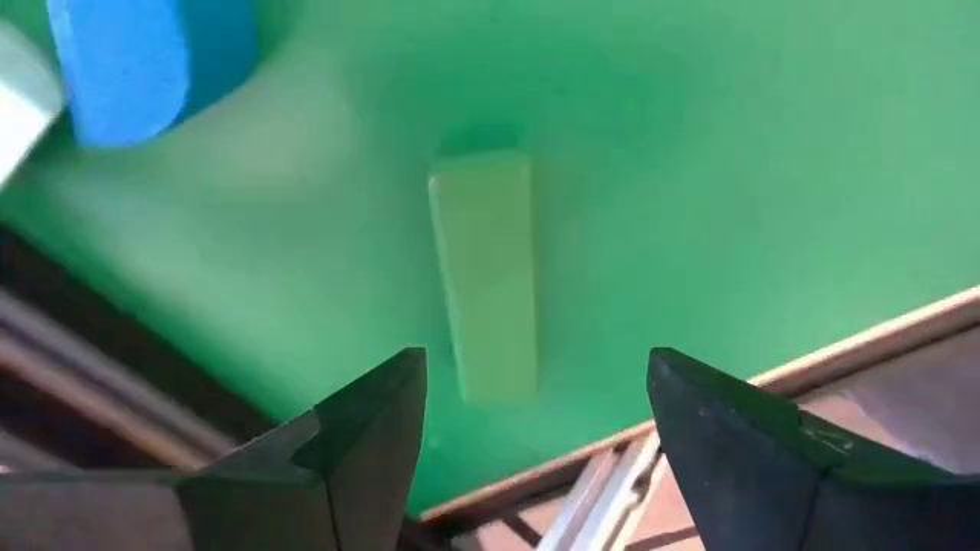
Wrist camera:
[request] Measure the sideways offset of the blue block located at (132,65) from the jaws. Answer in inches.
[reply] Left: 3 in.
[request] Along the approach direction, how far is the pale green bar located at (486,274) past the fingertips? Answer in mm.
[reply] 36 mm.
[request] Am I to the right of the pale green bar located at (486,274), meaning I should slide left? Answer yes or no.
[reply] Yes.
